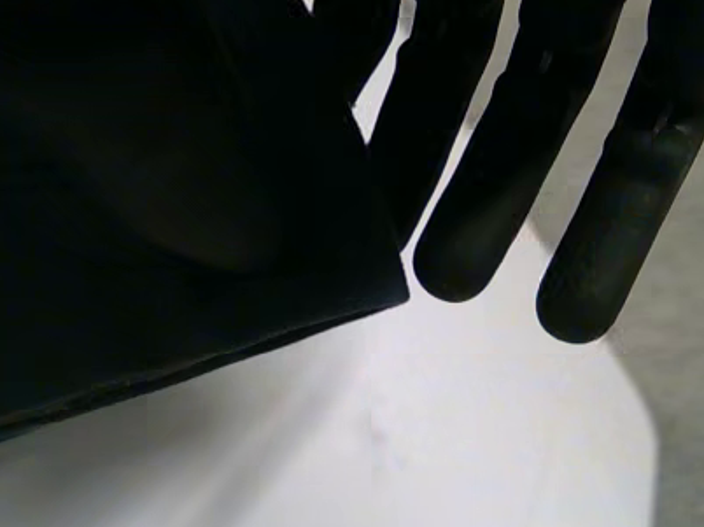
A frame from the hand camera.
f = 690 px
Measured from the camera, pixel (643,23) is 56 cm away.
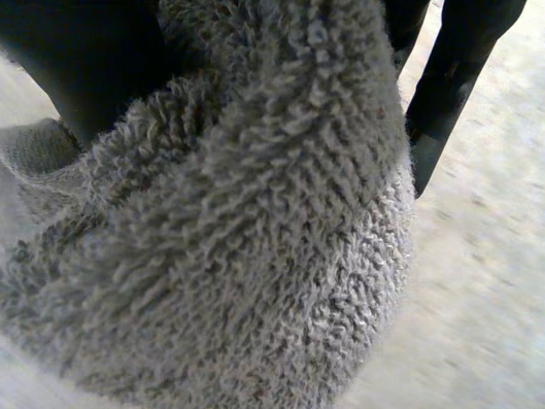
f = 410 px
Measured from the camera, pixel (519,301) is 54 cm away.
